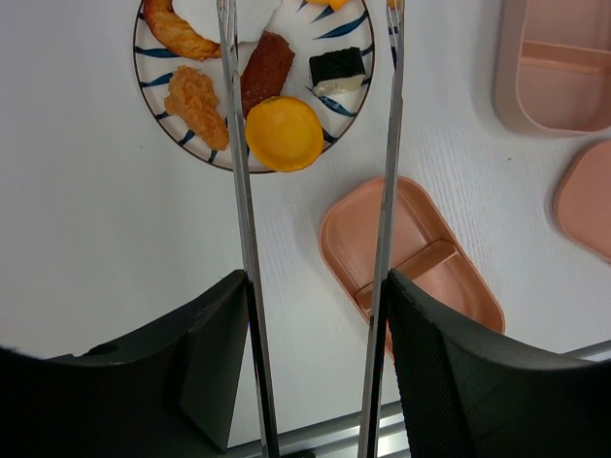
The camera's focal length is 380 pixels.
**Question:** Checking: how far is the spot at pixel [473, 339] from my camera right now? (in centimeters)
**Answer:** 8.2

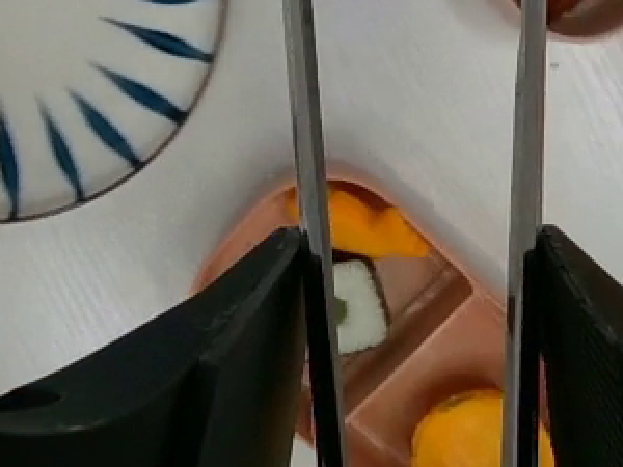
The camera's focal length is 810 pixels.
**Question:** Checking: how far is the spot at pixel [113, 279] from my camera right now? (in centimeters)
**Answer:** 38.3

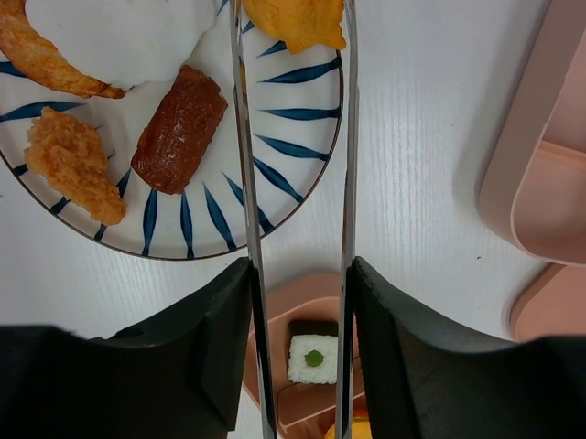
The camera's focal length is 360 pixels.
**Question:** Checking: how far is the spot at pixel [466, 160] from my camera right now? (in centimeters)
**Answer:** 25.0

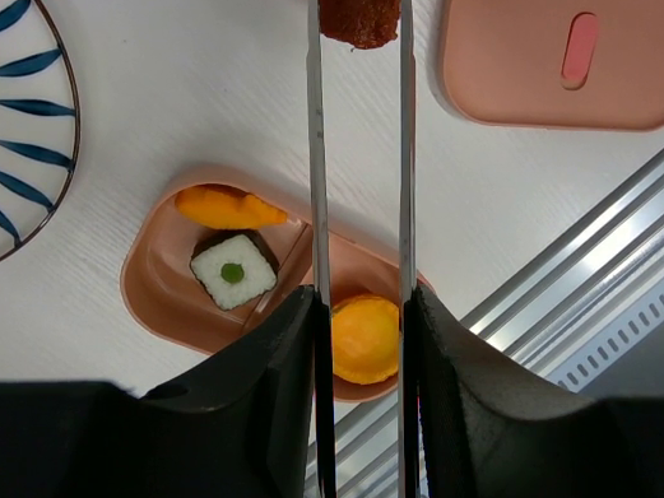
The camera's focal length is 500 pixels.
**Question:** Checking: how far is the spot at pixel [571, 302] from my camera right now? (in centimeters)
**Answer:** 38.6

